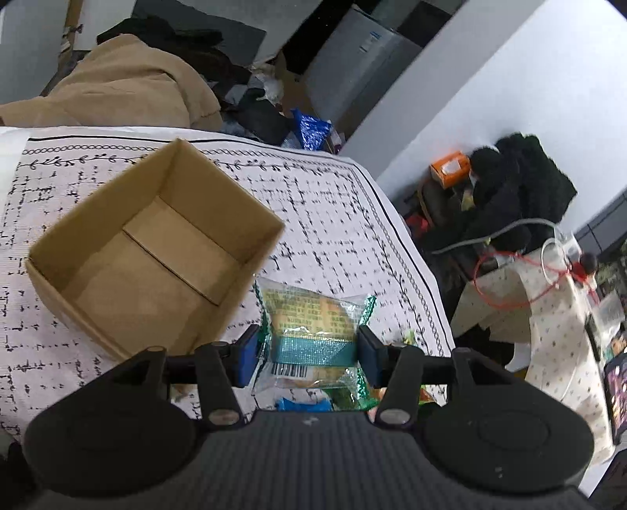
The distance between the lens and pixel (291,435) is 5.4 cm.
In this image, the depth of pixel (287,328) is roughly 13.2 cm.
Relative to the camera, the white cloth at (333,219) sits at a depth of 48.1 cm.
The range from the camera to pixel (172,226) is 31.2 cm.
The range from the camera to the tan garment at (117,93) is 41.3 cm.
Along the camera's viewing axis, pixel (322,145) is 116.3 cm out.
From where the picture was taken, pixel (461,277) is about 80.1 cm away.
